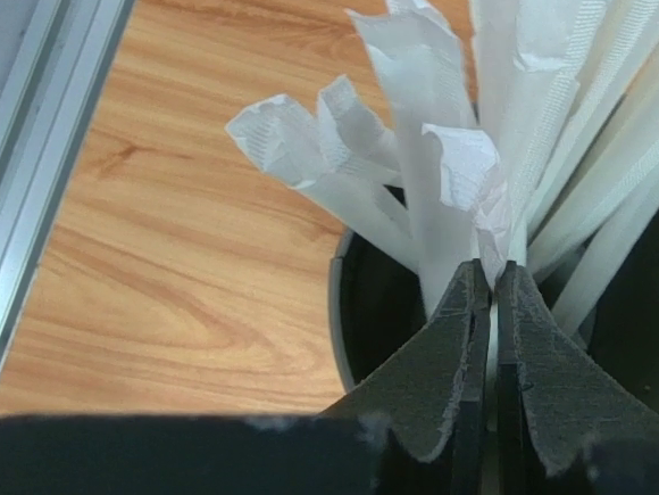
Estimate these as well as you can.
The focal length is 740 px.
Let me know the depth of the spot at pixel column 389, row 410. Answer in mm.
80 mm
Range to the spot at pixel column 216, row 188? Answer in mm.
325 mm
More than 600 mm between the camera and the spot at pixel column 309, row 265?
no
What's the depth to the spot at pixel column 537, row 352? Answer in mm.
95 mm
the depth at the spot at pixel column 126, row 116? Answer in mm.
330 mm
distance from camera to the spot at pixel column 226, row 77? Answer in mm.
328 mm
how far the spot at pixel column 512, row 272 from the spot at pixel column 126, row 116
Answer in mm.
236 mm
